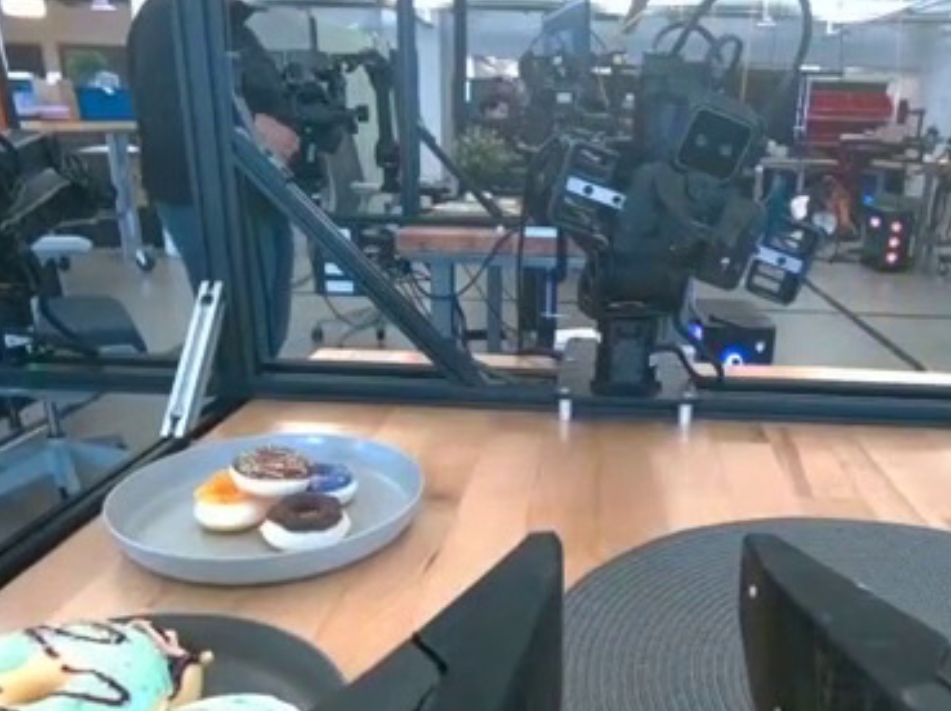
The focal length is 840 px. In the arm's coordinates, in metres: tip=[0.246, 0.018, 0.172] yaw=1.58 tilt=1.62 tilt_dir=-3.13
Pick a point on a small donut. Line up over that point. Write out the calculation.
Small donut: at (269, 467)
Where the gripper would land: below the picture
Error right in the picture ≈ -0.189 m
Error up in the picture ≈ 0.390 m
Picture right, in the arm's axes = (cos(yaw), sin(yaw)) = (cos(1.58), sin(1.58)) = (-0.009, 1.000)
Picture up, in the arm's axes = (-sin(yaw), cos(yaw)) = (-1.000, -0.009)
Move = error right × picture right + error up × picture up = -0.189 × (-0.009, 1.000) + 0.390 × (-1.000, -0.009) = (-0.388, -0.193) m
Goal = tip + move = (0.246, 0.018) + (-0.388, -0.193) = (-0.142, -0.175) m
Distance to move = √((-0.388)² + (-0.193)²) = 0.433 m
Lined up already (within 0.02 m)? 0.433 ≥ 0.02, so no
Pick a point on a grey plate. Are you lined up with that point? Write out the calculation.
Grey plate: at (189, 555)
Where the gripper would land: below the picture
Error right in the picture ≈ -0.223 m
Error up in the picture ≈ 0.343 m
Picture right, in the arm's axes = (cos(yaw), sin(yaw)) = (cos(1.58), sin(1.58)) = (-0.009, 1.000)
Picture up, in the arm's axes = (-sin(yaw), cos(yaw)) = (-1.000, -0.009)
Move = error right × picture right + error up × picture up = -0.223 × (-0.009, 1.000) + 0.343 × (-1.000, -0.009) = (-0.341, -0.226) m
Goal = tip + move = (0.246, 0.018) + (-0.341, -0.226) = (-0.095, -0.208) m
Distance to move = √((-0.341)² + (-0.226)²) = 0.409 m
Lined up (within 0.02 m)? 0.409 ≥ 0.02, so no
